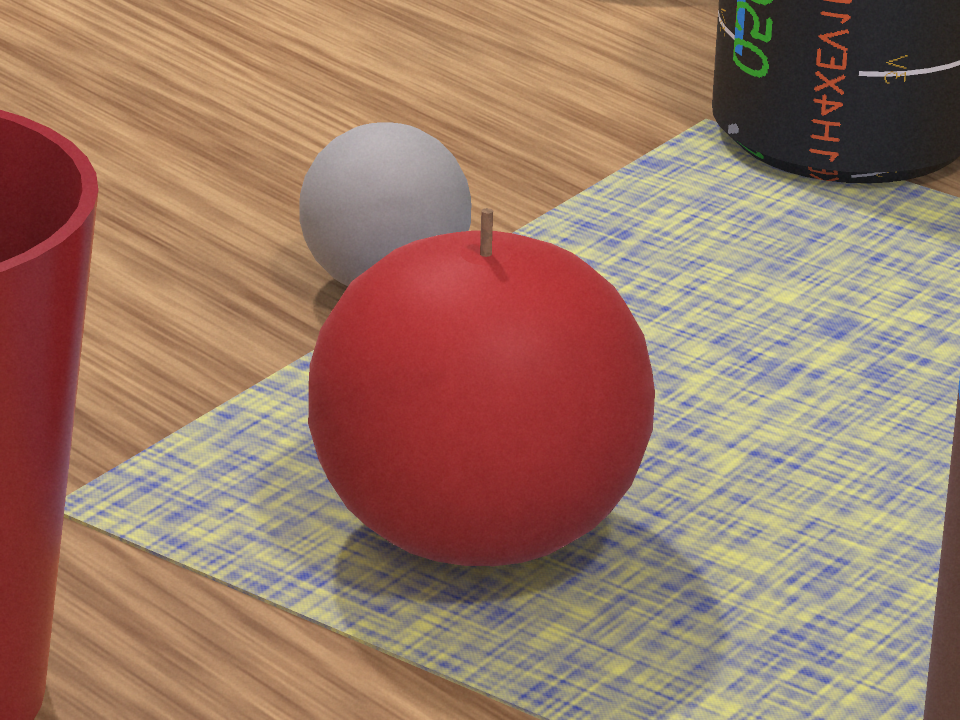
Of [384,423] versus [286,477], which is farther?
[286,477]

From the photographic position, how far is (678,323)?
87.6 centimetres

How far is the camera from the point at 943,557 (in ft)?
2.05

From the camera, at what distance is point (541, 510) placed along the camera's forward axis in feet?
2.43

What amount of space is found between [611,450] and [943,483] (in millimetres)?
102

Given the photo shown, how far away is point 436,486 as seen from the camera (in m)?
0.74

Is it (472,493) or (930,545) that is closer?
(472,493)

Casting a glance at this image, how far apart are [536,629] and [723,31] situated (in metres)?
0.26

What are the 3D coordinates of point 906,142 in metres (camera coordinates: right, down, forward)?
(0.113, -0.058, 0.941)

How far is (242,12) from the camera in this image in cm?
104.5

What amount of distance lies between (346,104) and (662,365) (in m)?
0.17

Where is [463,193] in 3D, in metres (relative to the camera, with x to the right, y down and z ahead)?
(-0.004, -0.041, 0.871)

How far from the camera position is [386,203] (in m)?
0.86

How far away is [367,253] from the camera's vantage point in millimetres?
862

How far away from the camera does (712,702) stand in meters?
0.73

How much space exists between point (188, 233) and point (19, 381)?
257 mm

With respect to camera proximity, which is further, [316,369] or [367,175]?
[367,175]
